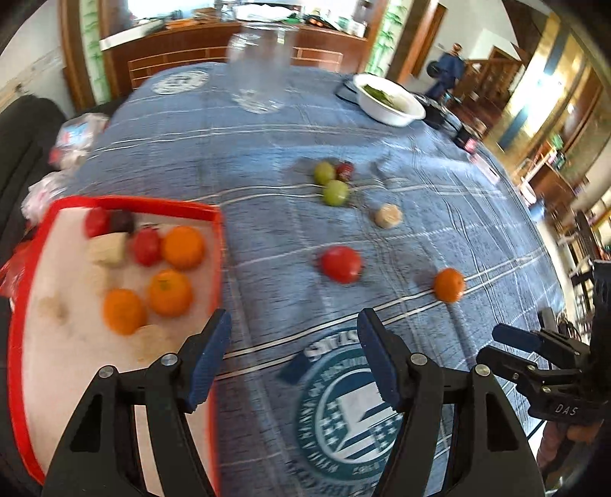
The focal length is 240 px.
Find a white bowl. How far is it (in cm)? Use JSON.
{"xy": [412, 109], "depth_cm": 36.4}
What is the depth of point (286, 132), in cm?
30.5
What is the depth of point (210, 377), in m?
0.079
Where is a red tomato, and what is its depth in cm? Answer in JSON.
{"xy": [340, 263], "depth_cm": 19.0}
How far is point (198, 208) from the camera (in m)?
0.187
